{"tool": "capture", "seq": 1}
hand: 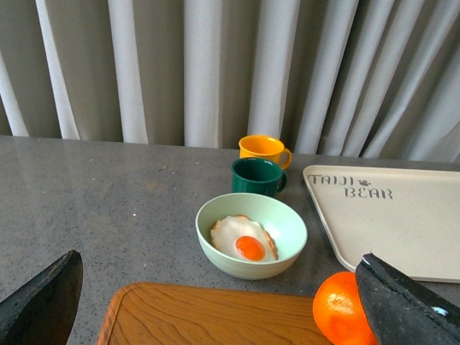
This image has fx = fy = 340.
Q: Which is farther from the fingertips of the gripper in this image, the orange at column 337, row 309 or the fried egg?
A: the fried egg
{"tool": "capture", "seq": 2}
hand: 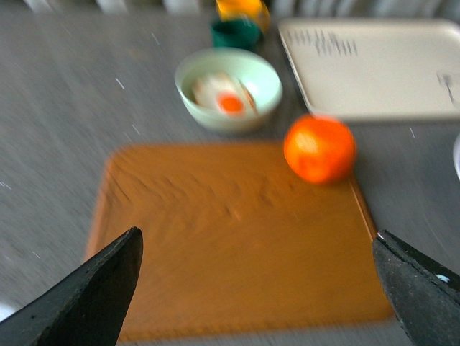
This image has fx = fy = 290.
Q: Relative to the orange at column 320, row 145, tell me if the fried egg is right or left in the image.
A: left
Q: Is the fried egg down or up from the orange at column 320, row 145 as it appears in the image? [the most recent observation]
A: up
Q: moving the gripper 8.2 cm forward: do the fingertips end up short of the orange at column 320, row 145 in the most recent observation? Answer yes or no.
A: yes
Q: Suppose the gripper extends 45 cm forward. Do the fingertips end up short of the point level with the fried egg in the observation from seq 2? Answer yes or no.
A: no
